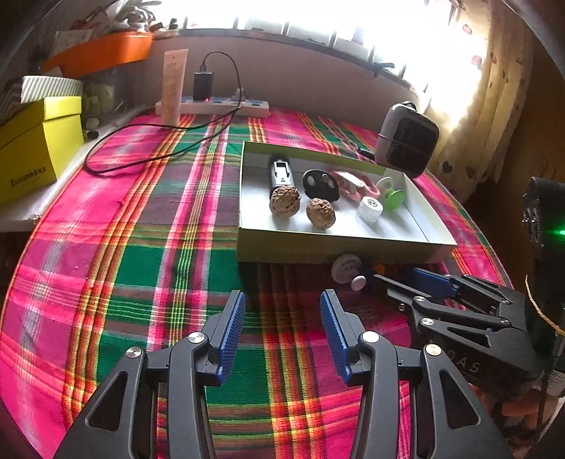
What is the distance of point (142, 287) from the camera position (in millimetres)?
130

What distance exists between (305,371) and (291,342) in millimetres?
22

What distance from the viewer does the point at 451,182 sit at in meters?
0.669

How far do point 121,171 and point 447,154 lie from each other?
3.162 ft

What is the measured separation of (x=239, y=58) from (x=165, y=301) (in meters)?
0.598

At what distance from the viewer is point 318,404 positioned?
10.4cm

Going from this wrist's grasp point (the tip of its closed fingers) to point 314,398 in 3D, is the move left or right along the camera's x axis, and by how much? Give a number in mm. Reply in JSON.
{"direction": "right", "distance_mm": 20}

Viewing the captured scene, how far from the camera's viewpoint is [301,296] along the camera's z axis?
15.6cm

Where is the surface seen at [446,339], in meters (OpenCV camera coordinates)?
(0.076, 0.046, 0.071)

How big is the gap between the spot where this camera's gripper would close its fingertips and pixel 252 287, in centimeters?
3.0

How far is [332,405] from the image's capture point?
104 mm

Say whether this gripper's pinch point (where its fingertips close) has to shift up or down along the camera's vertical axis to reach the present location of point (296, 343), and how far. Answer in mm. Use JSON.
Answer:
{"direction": "down", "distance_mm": 33}

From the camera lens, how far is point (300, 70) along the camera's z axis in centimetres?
47.1

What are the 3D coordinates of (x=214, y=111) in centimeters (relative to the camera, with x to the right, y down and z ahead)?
(-14.2, -26.8, 38.3)

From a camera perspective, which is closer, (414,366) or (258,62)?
(414,366)

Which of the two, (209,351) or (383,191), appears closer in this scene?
(209,351)

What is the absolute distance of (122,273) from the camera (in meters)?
0.132

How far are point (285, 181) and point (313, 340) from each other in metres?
0.151

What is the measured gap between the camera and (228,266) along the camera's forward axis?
0.160 m

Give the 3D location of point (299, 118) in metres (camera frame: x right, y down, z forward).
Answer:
(0.044, -0.298, 0.476)

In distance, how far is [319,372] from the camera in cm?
11.9

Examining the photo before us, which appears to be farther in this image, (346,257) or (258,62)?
(258,62)

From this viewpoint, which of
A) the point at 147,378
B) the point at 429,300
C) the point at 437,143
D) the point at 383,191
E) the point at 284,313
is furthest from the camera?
the point at 437,143

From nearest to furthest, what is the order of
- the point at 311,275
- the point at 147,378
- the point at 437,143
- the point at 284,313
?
the point at 147,378, the point at 284,313, the point at 311,275, the point at 437,143

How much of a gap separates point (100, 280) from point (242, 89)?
46.2 cm

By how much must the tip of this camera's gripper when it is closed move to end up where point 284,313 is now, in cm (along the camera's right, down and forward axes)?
(0.2, 1.6, 1.3)

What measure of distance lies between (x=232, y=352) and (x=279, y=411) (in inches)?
2.27
